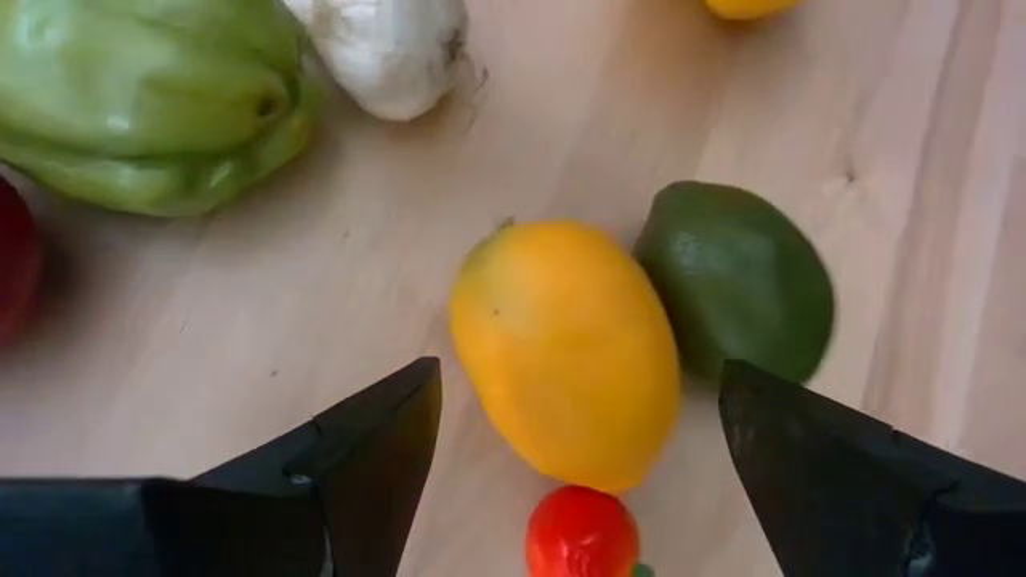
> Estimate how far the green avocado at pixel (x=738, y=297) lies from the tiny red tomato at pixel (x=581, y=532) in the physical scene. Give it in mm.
76 mm
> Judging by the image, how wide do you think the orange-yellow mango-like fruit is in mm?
52 mm
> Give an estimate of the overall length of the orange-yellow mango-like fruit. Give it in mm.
76 mm
